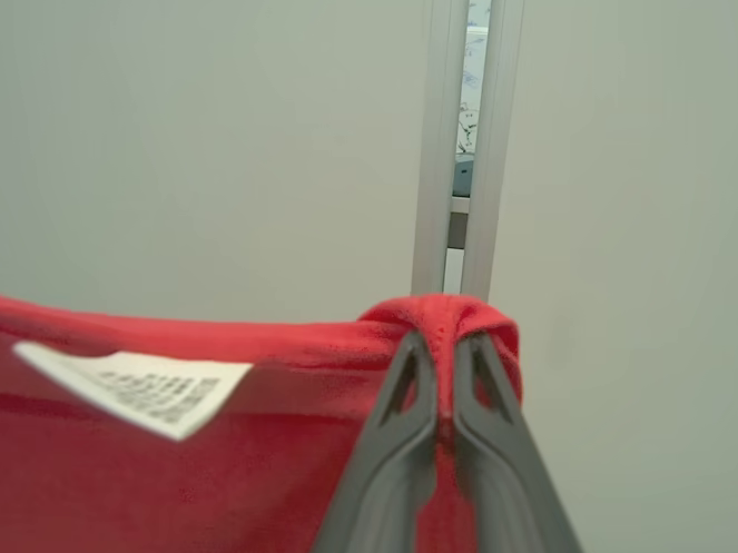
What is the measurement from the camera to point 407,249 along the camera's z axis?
619 mm

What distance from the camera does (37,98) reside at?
68.6cm

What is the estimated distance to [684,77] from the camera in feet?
1.718

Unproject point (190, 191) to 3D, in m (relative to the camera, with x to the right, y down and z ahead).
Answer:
(-0.203, -0.096, 0.663)

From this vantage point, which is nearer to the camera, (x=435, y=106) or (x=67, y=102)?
(x=435, y=106)

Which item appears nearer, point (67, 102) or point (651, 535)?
point (651, 535)

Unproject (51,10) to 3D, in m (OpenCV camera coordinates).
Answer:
(-0.360, -0.303, 0.666)

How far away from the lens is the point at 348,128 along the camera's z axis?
614mm

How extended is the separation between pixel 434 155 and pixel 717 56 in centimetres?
29.8

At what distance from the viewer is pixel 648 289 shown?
0.558 meters

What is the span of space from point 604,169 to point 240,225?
408mm

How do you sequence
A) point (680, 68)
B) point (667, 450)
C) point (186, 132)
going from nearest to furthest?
point (680, 68), point (667, 450), point (186, 132)

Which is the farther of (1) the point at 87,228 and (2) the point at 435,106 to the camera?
(1) the point at 87,228

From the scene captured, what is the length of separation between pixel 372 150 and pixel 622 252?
0.291 metres

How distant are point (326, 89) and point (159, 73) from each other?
19.4 centimetres

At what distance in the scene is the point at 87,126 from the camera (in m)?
0.678

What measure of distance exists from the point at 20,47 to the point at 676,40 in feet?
2.382

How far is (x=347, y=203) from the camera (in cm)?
62.6

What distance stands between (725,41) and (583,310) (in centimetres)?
30.2

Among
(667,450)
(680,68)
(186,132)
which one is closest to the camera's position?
(680,68)

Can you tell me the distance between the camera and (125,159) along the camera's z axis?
674 millimetres

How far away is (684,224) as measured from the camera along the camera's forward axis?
54.1 cm

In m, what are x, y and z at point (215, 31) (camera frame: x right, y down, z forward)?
(-0.166, -0.268, 0.630)
